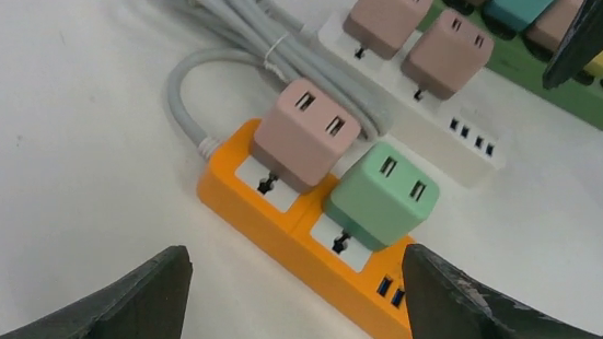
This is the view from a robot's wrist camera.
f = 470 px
> With respect to the picture, does the white power strip @ [443, 131] head down or up to reach the orange plastic power strip @ [363, 293]? Return JSON.
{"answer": "down"}
> To widen the gripper's gap from the orange plastic power strip @ [363, 293], is a move to the left or to the right needed? Return JSON.
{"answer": "left"}
> which way should the gripper go, right or left, to give the white power strip @ [443, 131] more room? Return JSON.
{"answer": "left"}
> For the gripper to distance itself from the green plug @ [382, 199], does it need to move left or right? Return JSON.
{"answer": "left"}
> Which way in the image, up or down, should the robot move the white power strip @ [443, 131] to put it at the green plug @ [382, 199]? Return JSON.
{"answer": "down"}
> With a forward move of 40 millimetres, do the fingertips end up beyond where they'd be level with the green plug @ [382, 199]? Return JSON.
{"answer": false}
